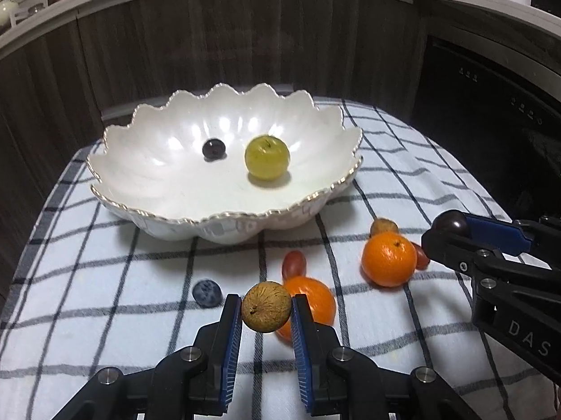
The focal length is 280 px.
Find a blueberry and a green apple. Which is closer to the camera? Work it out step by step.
Blueberry: at (206, 293), depth ≈ 19.8 cm
Green apple: at (266, 156), depth ≈ 26.9 cm
Depths: 19.8 < 26.9
Closer to the camera: blueberry
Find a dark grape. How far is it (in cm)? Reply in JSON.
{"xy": [213, 148], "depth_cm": 31.9}
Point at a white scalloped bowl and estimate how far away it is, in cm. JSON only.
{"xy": [144, 196], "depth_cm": 27.4}
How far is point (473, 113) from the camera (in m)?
0.498
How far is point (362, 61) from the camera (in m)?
0.668
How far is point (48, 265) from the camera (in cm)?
22.3
